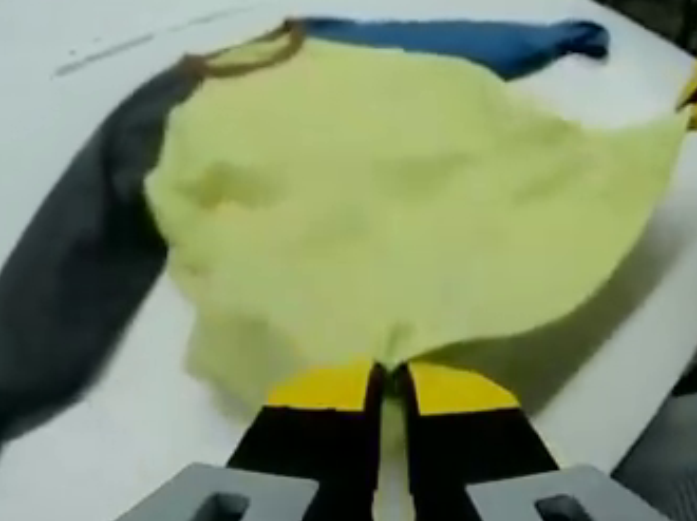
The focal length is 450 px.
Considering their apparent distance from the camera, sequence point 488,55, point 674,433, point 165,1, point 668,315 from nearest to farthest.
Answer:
point 674,433, point 668,315, point 488,55, point 165,1

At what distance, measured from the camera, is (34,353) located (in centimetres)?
21.6

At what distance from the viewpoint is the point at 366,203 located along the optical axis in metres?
0.284

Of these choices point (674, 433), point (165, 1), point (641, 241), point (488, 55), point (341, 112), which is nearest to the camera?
point (674, 433)

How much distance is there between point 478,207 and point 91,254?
25.1 centimetres

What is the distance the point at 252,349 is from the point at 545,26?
1.612ft

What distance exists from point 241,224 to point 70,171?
0.163 meters

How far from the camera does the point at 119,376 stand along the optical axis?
220 millimetres

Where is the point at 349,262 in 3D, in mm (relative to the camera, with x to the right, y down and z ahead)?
(1, 1, 256)

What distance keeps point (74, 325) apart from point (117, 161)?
0.455ft

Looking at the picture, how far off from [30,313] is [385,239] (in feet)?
0.763

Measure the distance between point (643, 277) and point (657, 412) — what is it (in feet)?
0.312

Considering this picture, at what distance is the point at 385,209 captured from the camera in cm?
28.1

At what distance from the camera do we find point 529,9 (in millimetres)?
501

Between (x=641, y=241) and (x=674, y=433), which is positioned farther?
(x=641, y=241)

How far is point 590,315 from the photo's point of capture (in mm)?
241

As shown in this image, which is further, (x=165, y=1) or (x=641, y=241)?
(x=165, y=1)

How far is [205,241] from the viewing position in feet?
0.874

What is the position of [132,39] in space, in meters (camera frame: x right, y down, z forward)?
(-0.266, -0.248, 0.441)

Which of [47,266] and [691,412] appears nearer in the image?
[691,412]

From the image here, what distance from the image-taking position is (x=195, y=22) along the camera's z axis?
46.1 centimetres

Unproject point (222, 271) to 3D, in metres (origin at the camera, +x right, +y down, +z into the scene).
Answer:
(-0.072, 0.008, 0.251)

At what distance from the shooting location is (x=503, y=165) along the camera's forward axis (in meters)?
0.293
